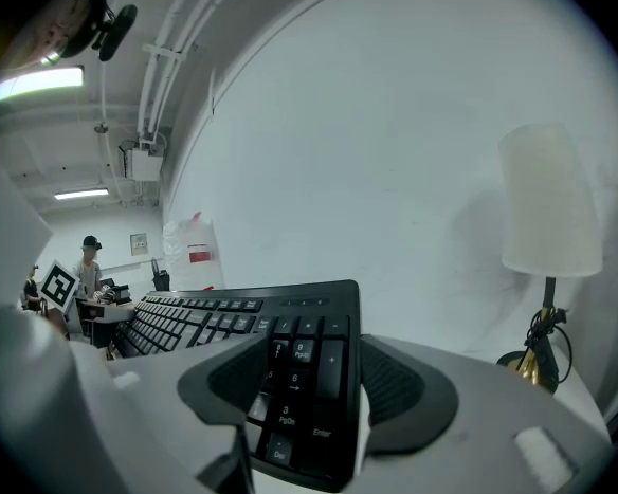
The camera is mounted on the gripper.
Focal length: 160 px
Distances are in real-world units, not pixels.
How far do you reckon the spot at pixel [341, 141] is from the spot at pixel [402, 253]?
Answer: about 31.2 cm
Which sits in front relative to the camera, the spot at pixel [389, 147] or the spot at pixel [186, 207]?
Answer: the spot at pixel [389, 147]
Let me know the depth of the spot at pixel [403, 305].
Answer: about 31.2 cm
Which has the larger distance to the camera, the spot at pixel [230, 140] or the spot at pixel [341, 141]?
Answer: the spot at pixel [230, 140]
